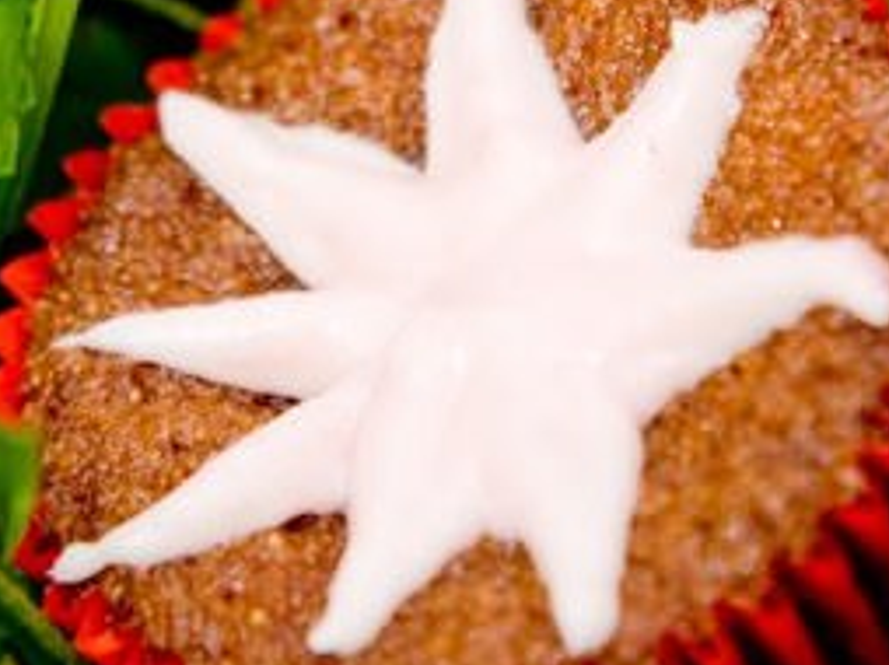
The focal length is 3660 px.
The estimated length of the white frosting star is 5.2 cm.
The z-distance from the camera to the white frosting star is 21.1 cm.
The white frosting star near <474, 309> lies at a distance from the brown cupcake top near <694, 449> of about 1.5 cm.
